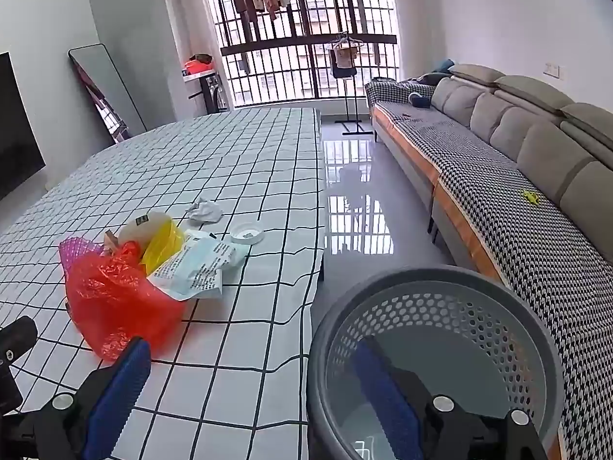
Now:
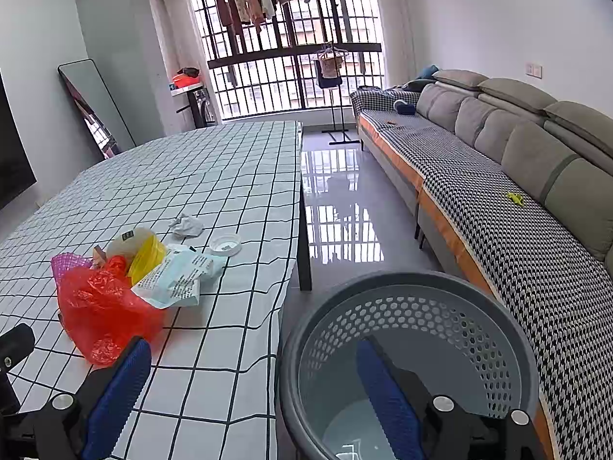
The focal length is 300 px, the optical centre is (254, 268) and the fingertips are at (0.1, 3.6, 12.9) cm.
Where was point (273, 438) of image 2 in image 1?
[305, 447]
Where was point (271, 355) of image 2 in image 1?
[303, 355]
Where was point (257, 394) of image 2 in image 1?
[288, 398]
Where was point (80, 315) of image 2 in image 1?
[90, 307]
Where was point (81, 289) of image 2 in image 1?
[92, 277]
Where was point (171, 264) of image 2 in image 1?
[191, 252]
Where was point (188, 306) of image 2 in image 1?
[209, 298]
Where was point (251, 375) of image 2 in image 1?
[280, 376]
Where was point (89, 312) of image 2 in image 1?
[100, 304]
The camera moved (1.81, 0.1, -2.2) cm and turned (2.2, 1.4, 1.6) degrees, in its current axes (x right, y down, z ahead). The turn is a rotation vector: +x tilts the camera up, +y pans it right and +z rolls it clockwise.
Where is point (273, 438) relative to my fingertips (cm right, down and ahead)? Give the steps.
Match in image 1: (305, 447)
Lens distortion: too large to triangulate
Depth by eye ≈ 18.0 cm
Right of the camera ≈ 1.3 cm
Down from the camera ≈ 11.6 cm
From the fingertips = (right, down, depth) − fingertips = (1.3, 11.6, 18.0) − (0.1, 3.6, 12.9) = (1.2, 8.0, 5.1) cm
Between the fingers? no
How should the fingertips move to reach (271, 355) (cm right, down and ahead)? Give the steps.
Match in image 1: (303, 355)
Lens distortion: small
Corrected for the turn = (303, 355) rotated by (-2.2, -1.4, -1.6) degrees = (299, 366)
Disparity in x = 299 − 271 = 28 px
Pixels from centre = 299 − 254 = 45 px
Depth = (focal length × move right − pixels from centre × move ahead) / disparity = (300 × 1.81 − 45 × (-2.2)) / 28 = (543 − (-99)) / 28 = 642 / 28 = 22.9 cm
Right of the camera ≈ 1.4 cm
Down from the camera ≈ 6.9 cm
From the fingertips = (right, down, depth) − fingertips = (1.4, 6.9, 22.9) − (0.1, 3.6, 12.9) = (1.3, 3.3, 10.0) cm
Between the fingers? no
